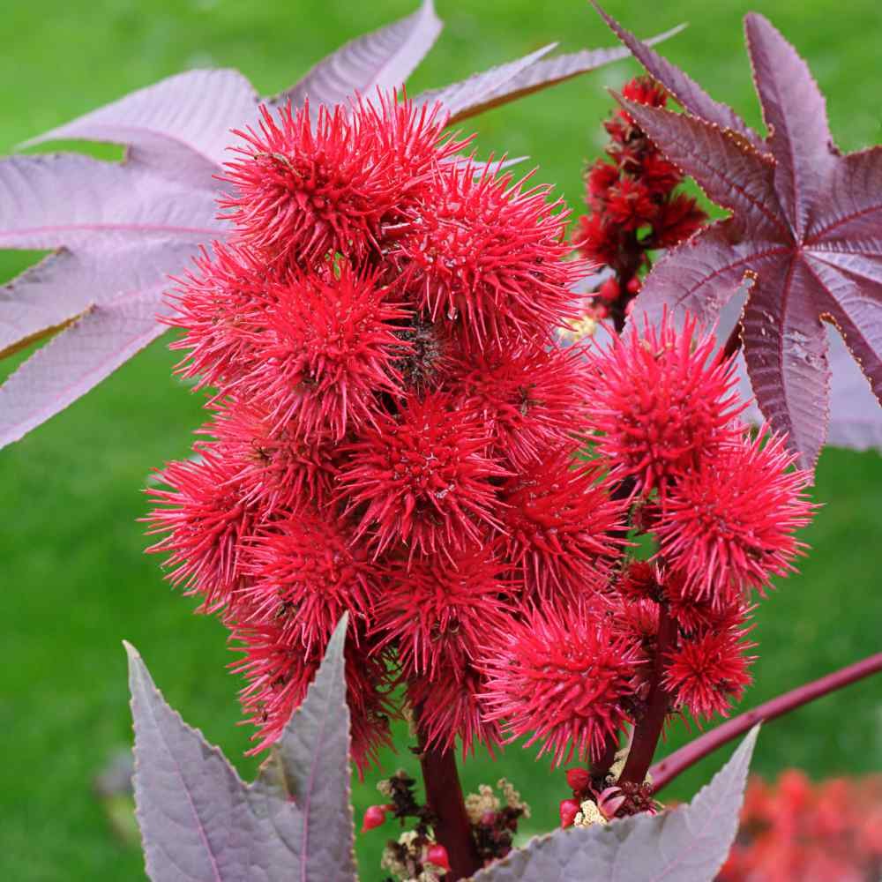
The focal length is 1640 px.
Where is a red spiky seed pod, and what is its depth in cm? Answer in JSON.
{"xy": [489, 256], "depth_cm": 27.0}
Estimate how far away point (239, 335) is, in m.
0.274
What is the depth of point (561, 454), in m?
0.285
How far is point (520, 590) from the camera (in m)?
0.286
